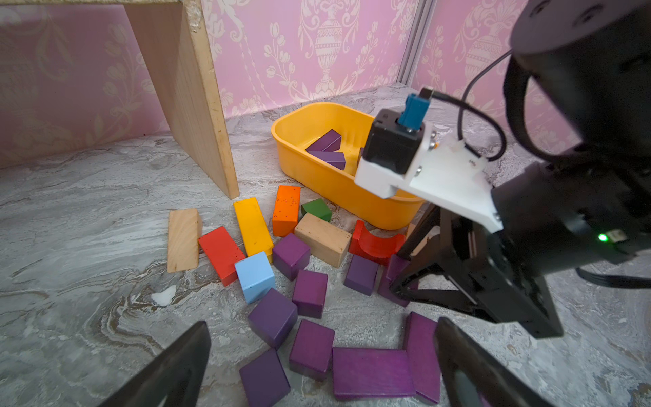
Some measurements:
Sideways distance, fingertips to the light-blue cube? Reply in plain English. -> For the fingers to line up with the light-blue cube, the hand should shift 6.2 cm to the left.
Does the shallow yellow-orange plastic storage bin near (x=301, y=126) lie left or right of the jaws? Reply in plain English. -> To line up with the shallow yellow-orange plastic storage bin, the gripper must shift left.
How far is it, along the gripper's heading, from the fingertips to the yellow block near (x=254, y=229)? Reply in plain English. -> Moving straight along its axis, the tool tip reaches the level of the yellow block near (x=254, y=229) after 16.3 cm.
What vertical jog, in the end effector's frame, puts the fingertips in line with the shallow yellow-orange plastic storage bin? Reply in plain English. -> In the wrist camera image, the vertical offset of the shallow yellow-orange plastic storage bin from the gripper's pointing line is 1.5 cm up.
how far is the purple brick near (x=274, y=314) off the gripper centerline, left or right? Reply in plain English. -> The sideways correction needed to align the end effector with the purple brick near (x=274, y=314) is 4.1 cm to the left.
am i left of the yellow block near (x=254, y=229) -> No
What's the range from the camera to the purple brick near (x=274, y=314)? Reply in plain English. -> The range from the camera to the purple brick near (x=274, y=314) is 19.3 cm.
